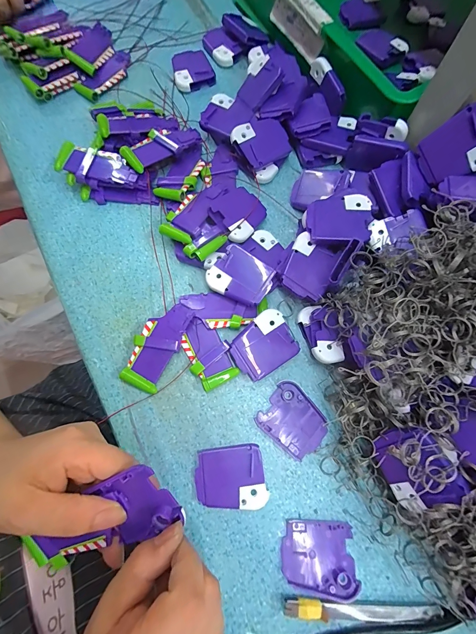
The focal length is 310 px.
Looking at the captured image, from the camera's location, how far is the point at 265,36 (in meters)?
0.420

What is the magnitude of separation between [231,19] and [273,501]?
0.568 meters

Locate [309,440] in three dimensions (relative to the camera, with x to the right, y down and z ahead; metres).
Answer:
(0.066, 0.115, 0.289)

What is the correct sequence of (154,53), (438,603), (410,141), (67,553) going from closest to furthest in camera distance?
(67,553) < (438,603) < (410,141) < (154,53)

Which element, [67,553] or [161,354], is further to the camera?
[161,354]

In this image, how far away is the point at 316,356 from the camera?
288 mm

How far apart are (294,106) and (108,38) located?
286 millimetres

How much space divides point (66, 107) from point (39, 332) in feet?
1.480

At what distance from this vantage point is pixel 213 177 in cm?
36.2

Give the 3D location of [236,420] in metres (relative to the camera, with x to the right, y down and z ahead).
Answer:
(-0.001, 0.099, 0.296)

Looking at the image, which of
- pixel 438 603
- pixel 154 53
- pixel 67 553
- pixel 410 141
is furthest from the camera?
pixel 154 53

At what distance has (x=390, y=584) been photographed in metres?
0.260

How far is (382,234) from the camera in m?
0.303

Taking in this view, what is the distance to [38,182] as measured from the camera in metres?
0.368

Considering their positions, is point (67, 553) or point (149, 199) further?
point (149, 199)

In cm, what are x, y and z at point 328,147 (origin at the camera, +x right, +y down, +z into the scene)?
(10.5, -19.7, 36.1)

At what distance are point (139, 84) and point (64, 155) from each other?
0.514 ft

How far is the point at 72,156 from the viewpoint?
1.141ft

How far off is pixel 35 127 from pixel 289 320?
1.314ft

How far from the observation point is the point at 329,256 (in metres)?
0.307

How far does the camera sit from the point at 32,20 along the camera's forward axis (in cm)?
43.9

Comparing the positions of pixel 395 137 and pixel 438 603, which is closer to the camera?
pixel 438 603

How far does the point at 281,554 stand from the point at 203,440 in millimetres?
113
